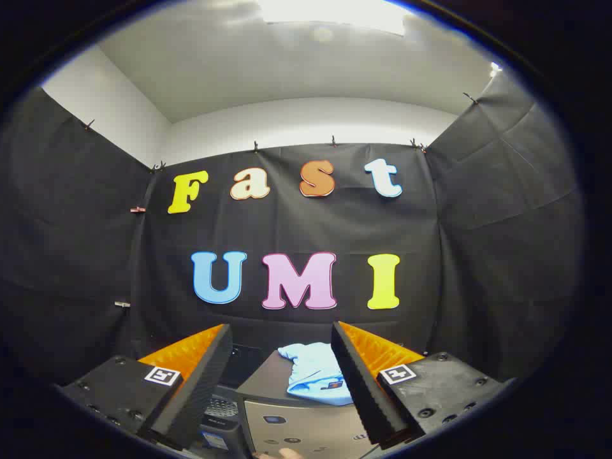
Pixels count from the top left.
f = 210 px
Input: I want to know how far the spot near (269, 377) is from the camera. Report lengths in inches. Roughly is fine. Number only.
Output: 15
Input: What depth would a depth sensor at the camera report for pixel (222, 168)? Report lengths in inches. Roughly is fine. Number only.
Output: 48
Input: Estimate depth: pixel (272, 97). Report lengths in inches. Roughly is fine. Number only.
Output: 77
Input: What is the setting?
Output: It is an indoor space enclosed by black curtains with colourful letters on them.
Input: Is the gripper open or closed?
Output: It is open.
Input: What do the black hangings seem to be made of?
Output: Fabric
